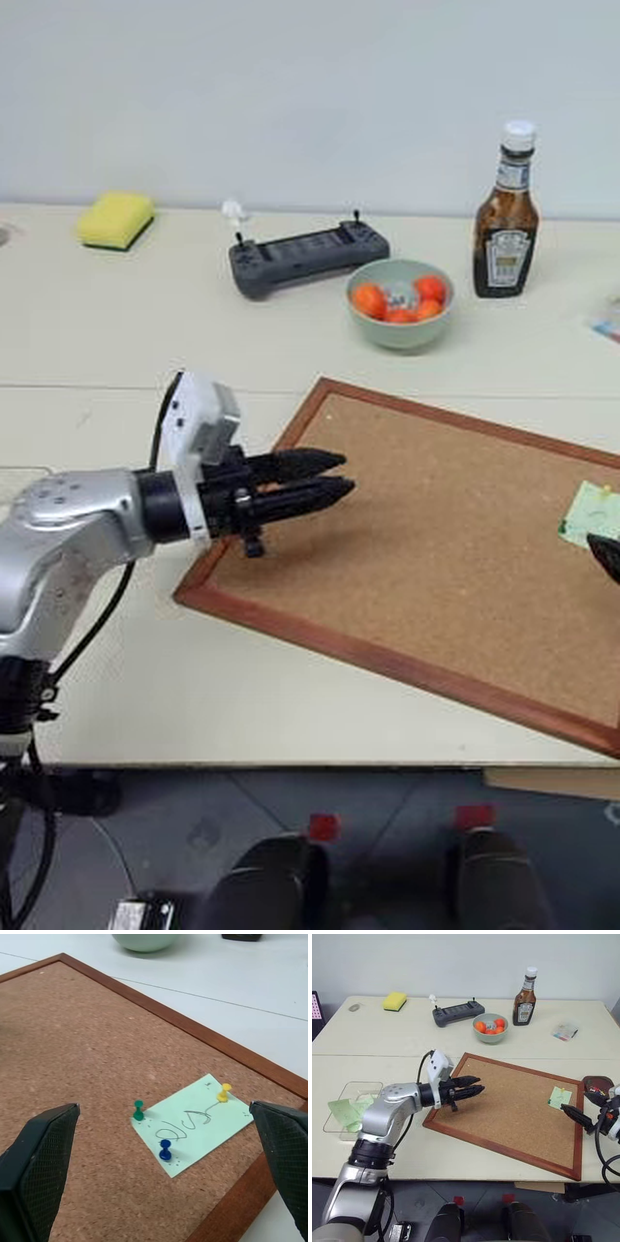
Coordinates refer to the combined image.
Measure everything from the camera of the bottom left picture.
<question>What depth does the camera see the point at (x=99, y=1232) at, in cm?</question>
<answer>13.0 cm</answer>
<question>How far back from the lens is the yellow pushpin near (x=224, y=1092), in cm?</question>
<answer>18.1 cm</answer>
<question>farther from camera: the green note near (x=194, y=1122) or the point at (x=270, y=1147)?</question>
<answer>the green note near (x=194, y=1122)</answer>
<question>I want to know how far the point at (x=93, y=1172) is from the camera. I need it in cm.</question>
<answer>15.1 cm</answer>
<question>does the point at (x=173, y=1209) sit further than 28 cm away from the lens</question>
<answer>no</answer>
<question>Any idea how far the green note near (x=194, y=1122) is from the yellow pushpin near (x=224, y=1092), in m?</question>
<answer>0.031 m</answer>
